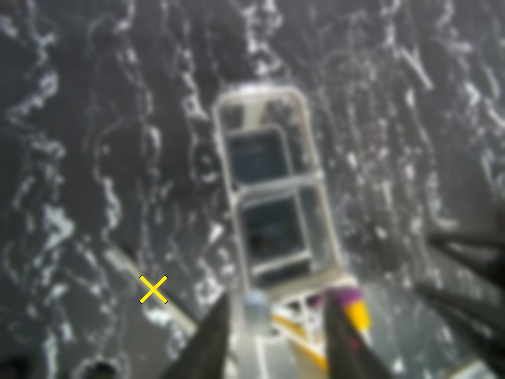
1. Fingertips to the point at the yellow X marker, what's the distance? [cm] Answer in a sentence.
The point at the yellow X marker sits 19.4 centimetres from the gripper's fingertips.
